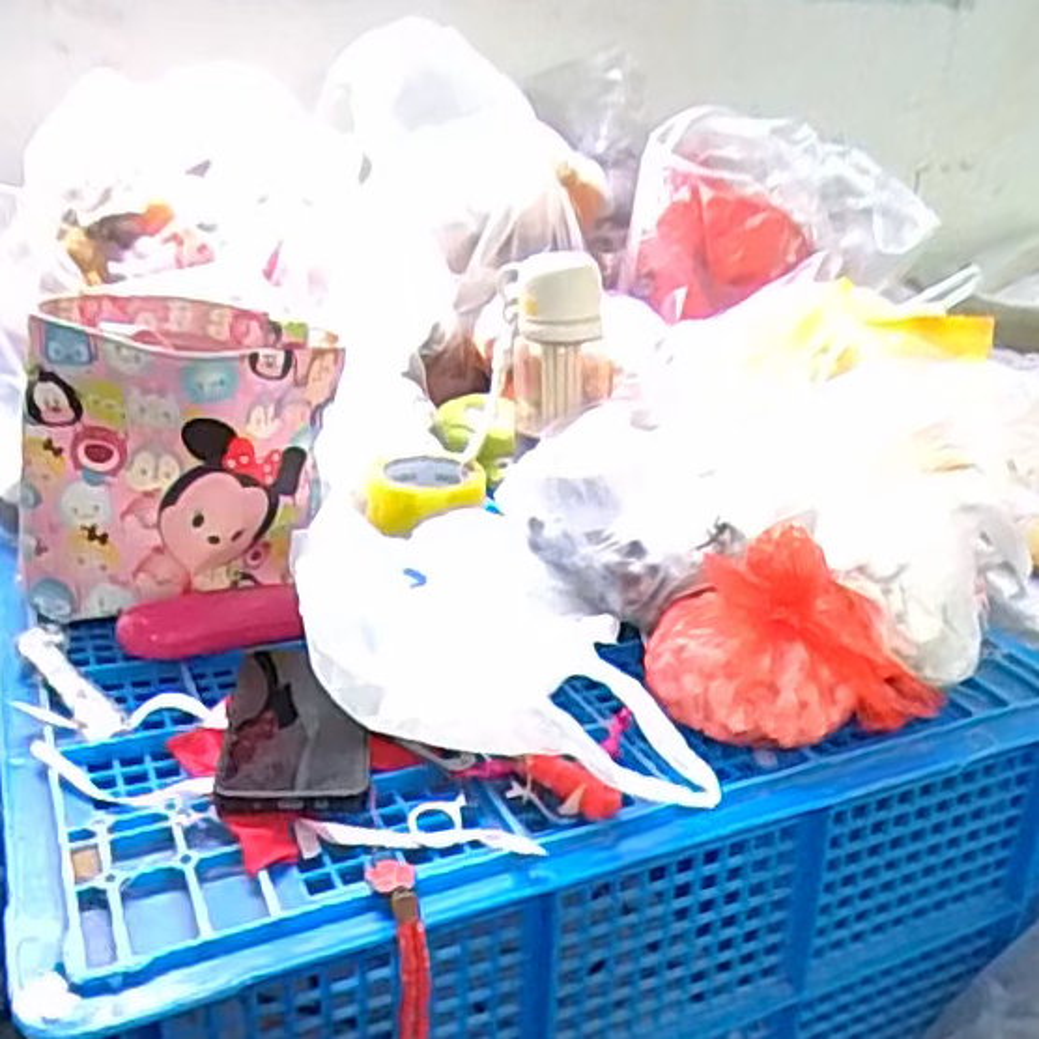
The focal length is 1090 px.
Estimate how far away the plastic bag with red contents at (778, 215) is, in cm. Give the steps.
Edges: (629, 221), (939, 221)
Physical span ≈ 36.6 cm
Span in the image = 939 - 629 = 310 px
Distance = focal length × physical span / span in the image = 1090 × 36.6 / 310 = 128.7 cm
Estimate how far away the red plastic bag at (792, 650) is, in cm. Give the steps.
Edges: (748, 541), (893, 731)
Physical span ≈ 14.4 cm
Span in the image = √((893 - 748)² + (731 - 541)²) = 239 px
Distance = focal length × physical span / span in the image = 1090 × 14.4 / 239 = 65.7 cm
